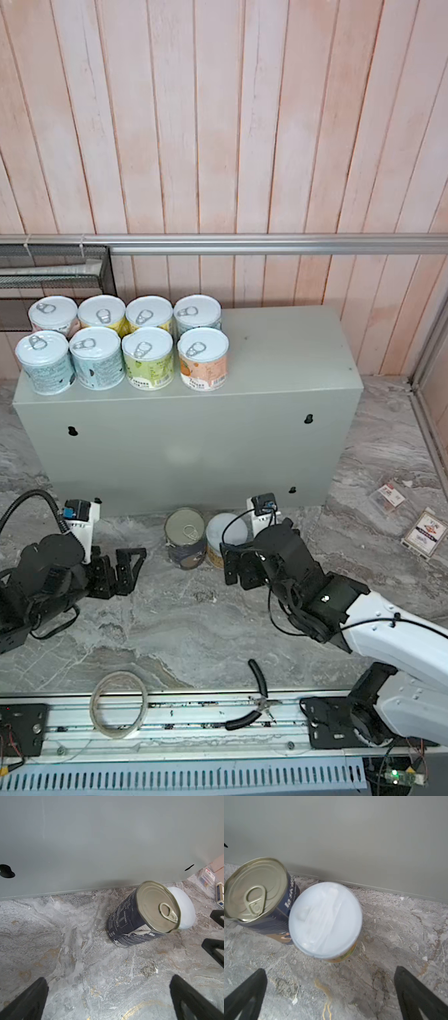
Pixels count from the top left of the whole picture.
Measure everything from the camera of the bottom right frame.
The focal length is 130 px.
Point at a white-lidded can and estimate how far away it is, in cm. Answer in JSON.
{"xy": [325, 920], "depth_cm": 12.5}
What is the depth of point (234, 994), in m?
0.070
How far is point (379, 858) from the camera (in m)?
0.164
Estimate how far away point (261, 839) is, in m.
0.206
